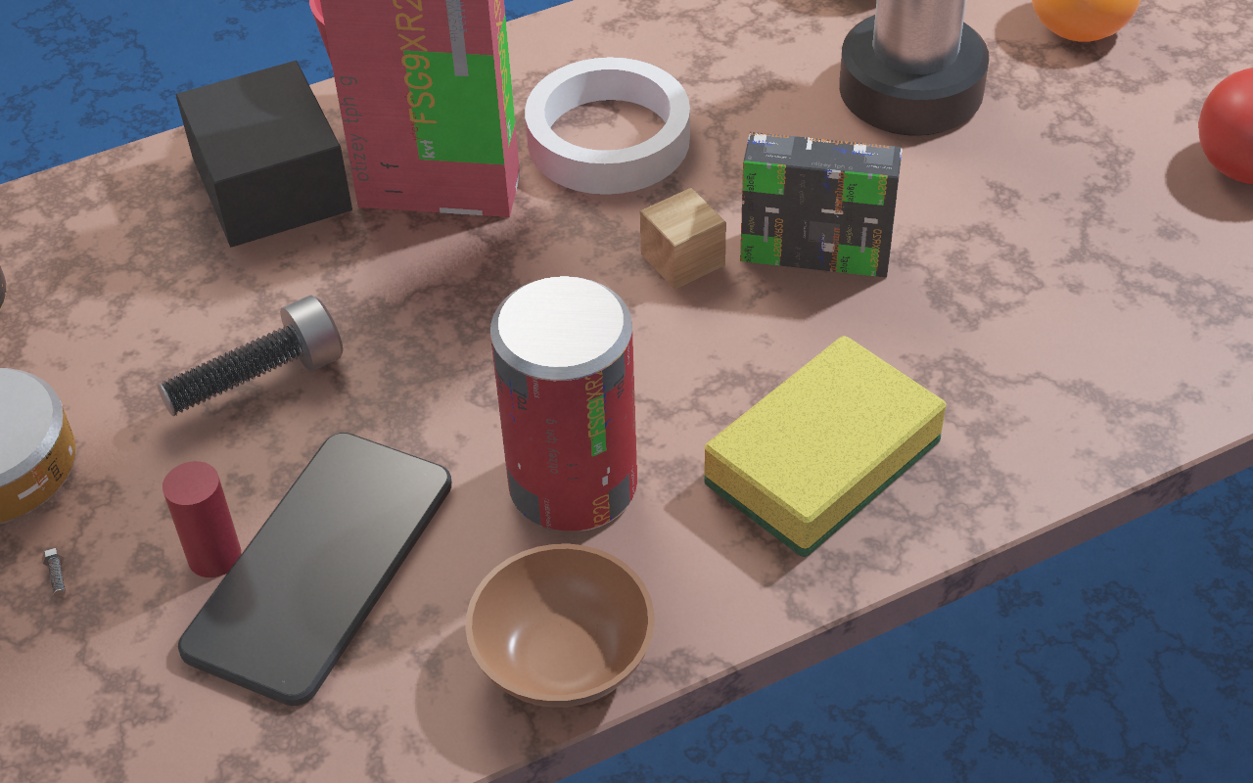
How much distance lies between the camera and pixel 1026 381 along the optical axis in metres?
0.967

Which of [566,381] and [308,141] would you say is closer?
[566,381]

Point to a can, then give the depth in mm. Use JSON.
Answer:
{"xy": [567, 401], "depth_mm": 829}

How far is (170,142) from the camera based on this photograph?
111.6cm

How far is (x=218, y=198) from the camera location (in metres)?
1.022

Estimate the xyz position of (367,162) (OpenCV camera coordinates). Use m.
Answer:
(-0.149, -0.132, 1.044)

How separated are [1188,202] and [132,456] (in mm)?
615

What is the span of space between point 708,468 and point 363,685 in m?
0.202

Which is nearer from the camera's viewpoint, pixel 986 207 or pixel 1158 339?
pixel 1158 339

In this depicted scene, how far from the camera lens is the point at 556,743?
2.715 ft

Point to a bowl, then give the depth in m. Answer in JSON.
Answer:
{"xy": [560, 624], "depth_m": 0.866}

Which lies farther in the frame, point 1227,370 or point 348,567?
point 1227,370

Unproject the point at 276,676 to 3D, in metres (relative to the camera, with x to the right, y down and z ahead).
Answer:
(-0.164, 0.133, 0.846)

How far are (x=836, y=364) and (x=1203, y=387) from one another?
0.200m

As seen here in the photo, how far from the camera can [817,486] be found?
2.901 feet

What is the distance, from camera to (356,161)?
1044mm

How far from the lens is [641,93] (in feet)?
3.678

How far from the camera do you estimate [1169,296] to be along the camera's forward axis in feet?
3.303

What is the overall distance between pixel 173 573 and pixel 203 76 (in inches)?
52.87
